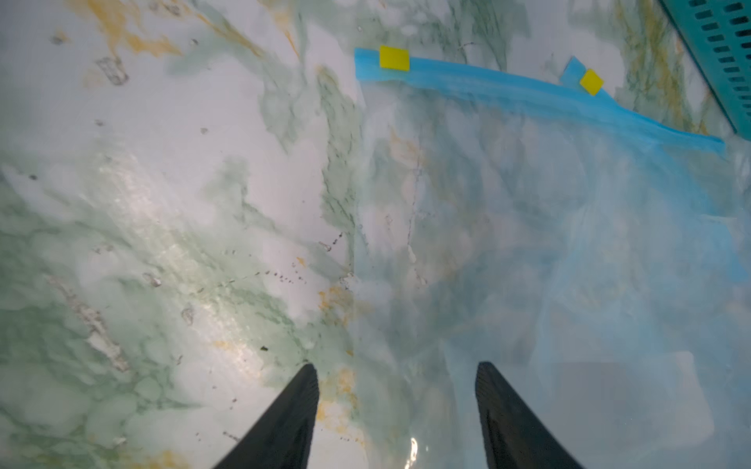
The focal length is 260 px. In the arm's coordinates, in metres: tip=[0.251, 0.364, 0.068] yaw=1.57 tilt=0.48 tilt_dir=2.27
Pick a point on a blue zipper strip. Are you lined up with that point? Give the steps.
Blue zipper strip: at (465, 82)
Where the gripper would land: (354, 311)
Error right in the picture ≈ 0.062 m
Error up in the picture ≈ 0.117 m
Picture right, in the arm's axes = (cos(yaw), sin(yaw)) = (cos(1.57), sin(1.57)) = (0.001, 1.000)
Picture up, in the arm's axes = (-sin(yaw), cos(yaw)) = (-1.000, 0.001)
Move = error right × picture right + error up × picture up = 0.062 × (0.001, 1.000) + 0.117 × (-1.000, 0.001) = (-0.117, 0.062) m
Target = tip + move = (0.251, 0.364) + (-0.117, 0.062) = (0.134, 0.426) m
Distance to move = √((-0.117)² + 0.062²) = 0.132 m
Lined up (within 0.02 m)? 0.132 ≥ 0.02, so no
